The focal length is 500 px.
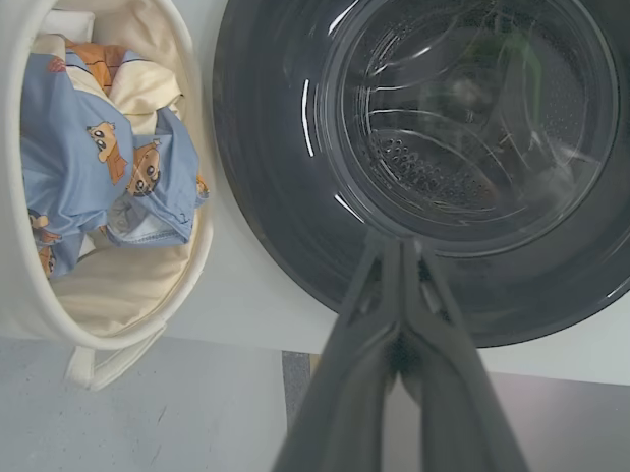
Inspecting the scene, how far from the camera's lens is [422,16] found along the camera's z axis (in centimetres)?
47.7

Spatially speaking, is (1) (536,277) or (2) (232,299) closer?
(1) (536,277)

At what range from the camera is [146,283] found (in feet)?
1.700

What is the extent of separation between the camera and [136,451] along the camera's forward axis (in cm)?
86.2

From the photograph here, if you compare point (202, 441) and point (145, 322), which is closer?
point (145, 322)

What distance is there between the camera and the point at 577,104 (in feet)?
1.438

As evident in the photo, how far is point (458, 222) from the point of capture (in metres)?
0.524

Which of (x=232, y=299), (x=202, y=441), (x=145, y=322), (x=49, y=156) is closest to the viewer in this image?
(x=49, y=156)

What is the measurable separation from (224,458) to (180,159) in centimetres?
88.0

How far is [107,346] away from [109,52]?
256mm

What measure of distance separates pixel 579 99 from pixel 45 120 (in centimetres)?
44.2

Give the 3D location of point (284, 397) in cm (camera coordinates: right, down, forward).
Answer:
(-7.8, 44.7, 146.7)

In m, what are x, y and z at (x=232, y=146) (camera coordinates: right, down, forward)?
(-0.082, -0.090, 0.526)

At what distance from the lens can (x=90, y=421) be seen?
75.2 centimetres

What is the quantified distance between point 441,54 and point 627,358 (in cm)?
39.2

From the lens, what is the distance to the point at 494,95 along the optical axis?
47.7cm

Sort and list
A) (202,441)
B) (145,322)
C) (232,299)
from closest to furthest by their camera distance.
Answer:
1. (145,322)
2. (232,299)
3. (202,441)

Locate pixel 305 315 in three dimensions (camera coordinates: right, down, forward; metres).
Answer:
(-0.009, 0.097, 0.630)

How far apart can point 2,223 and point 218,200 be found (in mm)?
268

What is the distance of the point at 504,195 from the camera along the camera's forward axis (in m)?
0.498

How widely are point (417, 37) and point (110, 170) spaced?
307 millimetres

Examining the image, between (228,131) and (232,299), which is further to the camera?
(232,299)

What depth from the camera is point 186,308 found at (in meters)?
0.674
